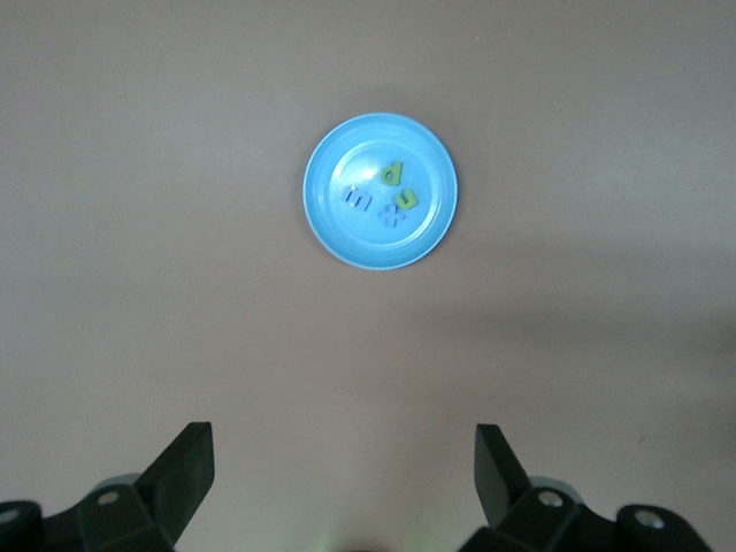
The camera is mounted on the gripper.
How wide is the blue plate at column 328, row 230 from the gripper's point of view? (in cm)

Approximately 20.1 centimeters.

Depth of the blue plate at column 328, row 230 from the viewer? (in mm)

Maybe 597 millimeters.

